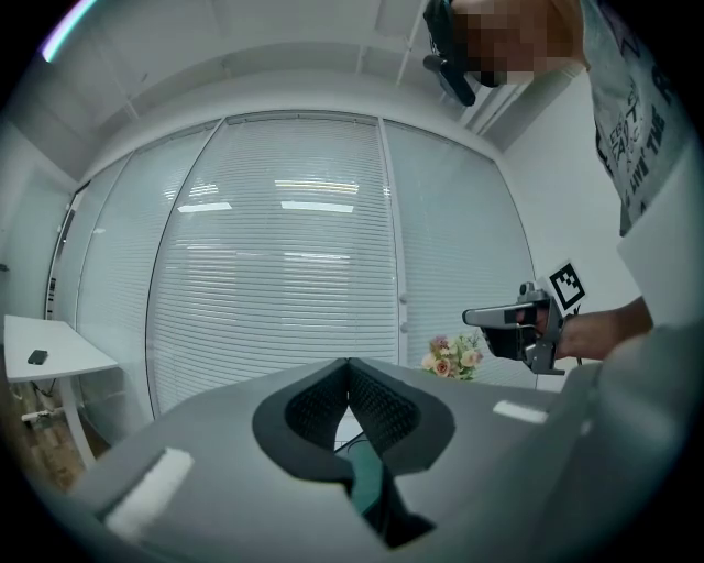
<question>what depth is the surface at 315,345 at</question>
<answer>561 mm</answer>
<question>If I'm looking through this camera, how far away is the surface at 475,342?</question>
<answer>381 mm</answer>
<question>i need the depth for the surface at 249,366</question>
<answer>510 mm</answer>
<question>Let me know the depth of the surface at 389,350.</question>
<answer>589 mm</answer>
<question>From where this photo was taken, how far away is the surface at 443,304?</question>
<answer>657 mm</answer>
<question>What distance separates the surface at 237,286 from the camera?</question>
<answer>562 mm</answer>
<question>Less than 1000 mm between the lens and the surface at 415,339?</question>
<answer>Yes</answer>
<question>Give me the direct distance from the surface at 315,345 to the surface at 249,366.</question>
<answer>262 mm</answer>
